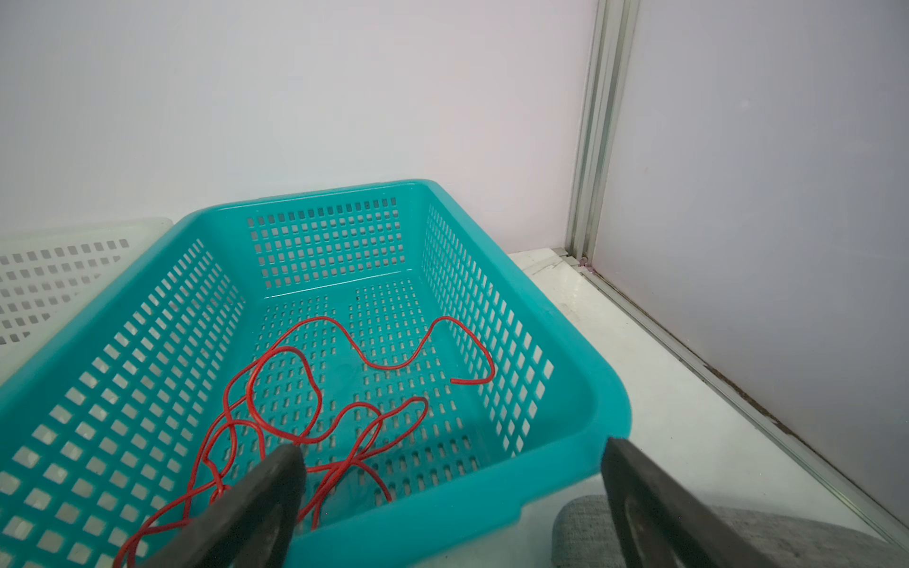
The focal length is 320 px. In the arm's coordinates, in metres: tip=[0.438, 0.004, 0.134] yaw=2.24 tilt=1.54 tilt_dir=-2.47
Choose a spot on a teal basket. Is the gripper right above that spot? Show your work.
Teal basket: pixel (380, 257)
Going straight down, the gripper lands at: (448, 488)
Gap right in the picture ≈ -0.087 m
Gap up in the picture ≈ 0.304 m
Picture right, in the arm's axes = (cos(yaw), sin(yaw)) = (cos(2.24), sin(2.24)) = (-0.620, 0.784)
Picture up, in the arm's axes = (-sin(yaw), cos(yaw)) = (-0.784, -0.620)
Move = gap right · picture right + gap up · picture up = -0.087 · (-0.620, 0.784) + 0.304 · (-0.784, -0.620) = (-0.184, -0.257) m
New position = tip + move = (0.438, 0.004) + (-0.184, -0.257) = (0.254, -0.253) m
Distance to move = √((-0.184)² + (-0.257)²) = 0.316 m
Lined up (within 0.02 m)? 0.316 ≥ 0.02, so no
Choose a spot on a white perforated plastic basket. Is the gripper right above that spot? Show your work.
White perforated plastic basket: pixel (83, 265)
Going straight down, the gripper lands at: (448, 488)
Gap right in the picture ≈ -0.356 m
Gap up in the picture ≈ 0.220 m
Picture right, in the arm's axes = (cos(yaw), sin(yaw)) = (cos(2.24), sin(2.24)) = (-0.620, 0.784)
Picture up, in the arm's axes = (-sin(yaw), cos(yaw)) = (-0.784, -0.620)
Move = gap right · picture right + gap up · picture up = -0.356 · (-0.620, 0.784) + 0.220 · (-0.784, -0.620) = (0.048, -0.416) m
New position = tip + move = (0.438, 0.004) + (0.048, -0.416) = (0.486, -0.412) m
Distance to move = √(0.048² + (-0.416)²) = 0.419 m
Lined up (within 0.02 m)? 0.419 ≥ 0.02, so no
